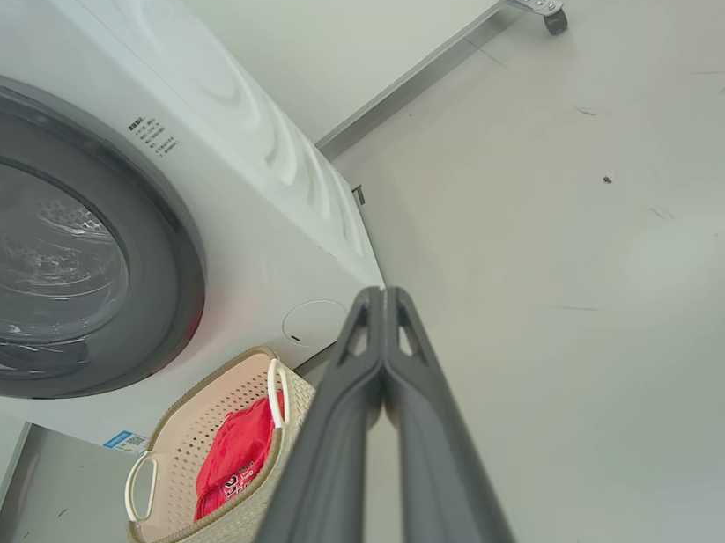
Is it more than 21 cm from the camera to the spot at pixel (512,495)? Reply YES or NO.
YES.
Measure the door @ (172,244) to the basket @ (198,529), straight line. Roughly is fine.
34 cm.
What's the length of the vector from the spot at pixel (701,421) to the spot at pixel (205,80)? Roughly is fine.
71 cm.
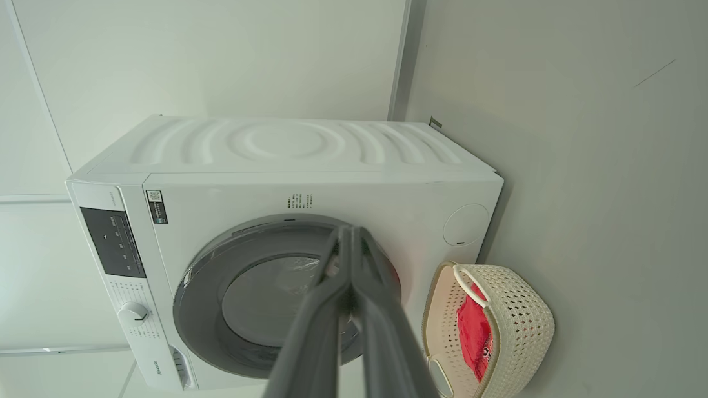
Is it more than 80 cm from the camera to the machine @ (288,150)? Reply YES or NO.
NO.
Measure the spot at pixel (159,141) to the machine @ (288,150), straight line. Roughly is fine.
27 cm.
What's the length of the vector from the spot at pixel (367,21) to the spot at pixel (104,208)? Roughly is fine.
83 cm.
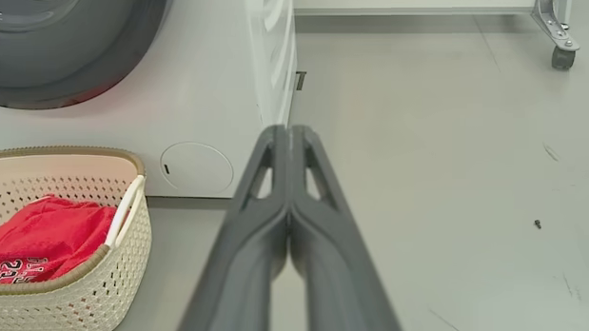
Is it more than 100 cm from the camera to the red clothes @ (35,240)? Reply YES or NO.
NO.
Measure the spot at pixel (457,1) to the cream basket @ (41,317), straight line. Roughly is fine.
102 cm.
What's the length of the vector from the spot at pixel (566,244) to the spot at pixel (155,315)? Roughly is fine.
54 cm.
